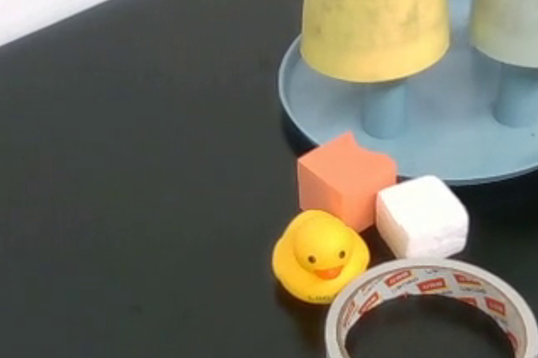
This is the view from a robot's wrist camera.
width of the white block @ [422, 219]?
4 centimetres
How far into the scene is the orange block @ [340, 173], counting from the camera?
52 centimetres
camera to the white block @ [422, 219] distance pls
50 centimetres
